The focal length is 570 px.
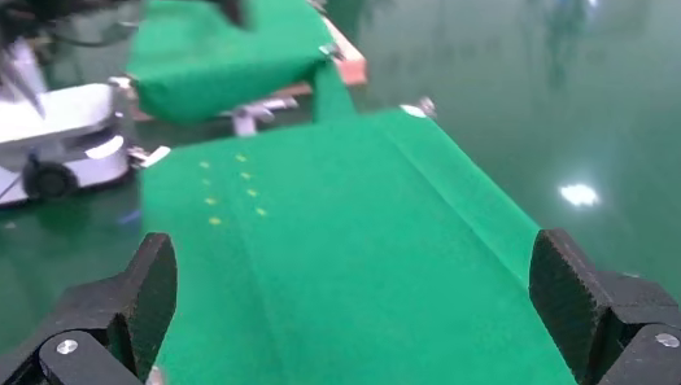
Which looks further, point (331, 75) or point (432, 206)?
point (331, 75)

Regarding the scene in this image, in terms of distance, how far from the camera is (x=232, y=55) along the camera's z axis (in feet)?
4.69

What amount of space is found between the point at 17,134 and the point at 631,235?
182.2cm

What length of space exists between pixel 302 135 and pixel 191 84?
45.1cm

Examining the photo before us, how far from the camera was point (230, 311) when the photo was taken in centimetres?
71.6

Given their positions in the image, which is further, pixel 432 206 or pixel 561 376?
pixel 432 206

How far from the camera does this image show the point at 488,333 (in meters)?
0.66

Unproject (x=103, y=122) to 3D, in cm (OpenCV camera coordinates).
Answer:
(-79.3, -23.4, 186.7)

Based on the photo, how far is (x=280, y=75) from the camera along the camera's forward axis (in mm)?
1449

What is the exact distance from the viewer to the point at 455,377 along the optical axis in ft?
2.01

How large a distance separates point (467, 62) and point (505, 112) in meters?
0.48

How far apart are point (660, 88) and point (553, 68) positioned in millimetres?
416

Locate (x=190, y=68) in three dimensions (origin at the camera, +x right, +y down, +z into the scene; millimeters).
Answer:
(-368, -304, 1381)

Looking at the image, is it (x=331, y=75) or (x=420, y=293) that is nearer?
(x=420, y=293)

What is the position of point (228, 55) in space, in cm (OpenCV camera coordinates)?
(-28.3, -34.7, 143.3)

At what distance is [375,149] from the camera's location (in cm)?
101.3

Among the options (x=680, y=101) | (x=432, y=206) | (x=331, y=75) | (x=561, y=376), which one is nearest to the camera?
(x=561, y=376)

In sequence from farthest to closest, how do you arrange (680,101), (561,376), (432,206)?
(680,101) > (432,206) > (561,376)

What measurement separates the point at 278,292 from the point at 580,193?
4.149 feet

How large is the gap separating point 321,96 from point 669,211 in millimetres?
1027

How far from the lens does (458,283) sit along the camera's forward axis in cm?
72.9

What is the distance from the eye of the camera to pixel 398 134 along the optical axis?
1.06 meters

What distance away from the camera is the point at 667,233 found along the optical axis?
5.048 ft
